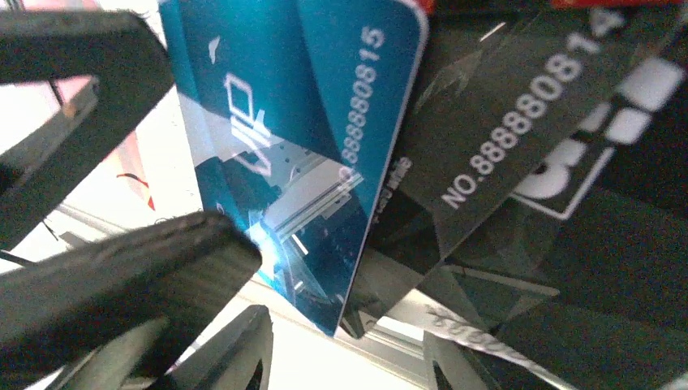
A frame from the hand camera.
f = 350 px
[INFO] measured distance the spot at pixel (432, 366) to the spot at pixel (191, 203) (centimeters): 8.8
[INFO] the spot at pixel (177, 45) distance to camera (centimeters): 6.6
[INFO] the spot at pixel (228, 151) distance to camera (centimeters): 7.2
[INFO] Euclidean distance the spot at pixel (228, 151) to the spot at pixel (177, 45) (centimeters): 2.2
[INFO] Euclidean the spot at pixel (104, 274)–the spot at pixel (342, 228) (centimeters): 3.6
